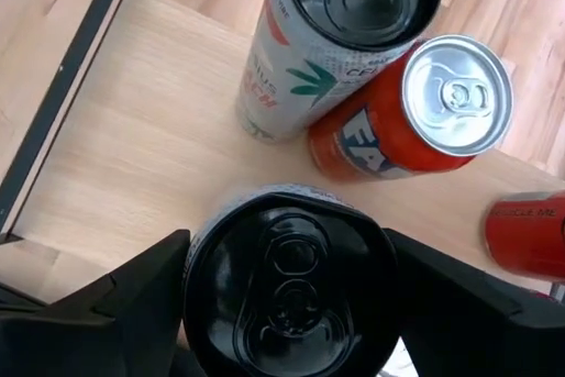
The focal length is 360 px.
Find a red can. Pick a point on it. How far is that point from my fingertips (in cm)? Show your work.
Where the fingertips would meet: pixel (289, 242), depth ≈ 10.9 cm
Red can: pixel (546, 228), depth ≈ 22.9 cm
Ahead = object depth − fingertip depth = 22.9 − 10.9 = 12.0 cm
Right of the fingertips ≈ 18.0 cm
Down from the fingertips ≈ 1.2 cm
Total distance = √(ahead² + right² + down²) = √(12.0² + 18.0² + 1.2²) = 21.7 cm
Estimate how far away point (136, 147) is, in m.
0.249
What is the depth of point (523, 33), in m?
0.478
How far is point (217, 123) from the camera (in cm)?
26.0
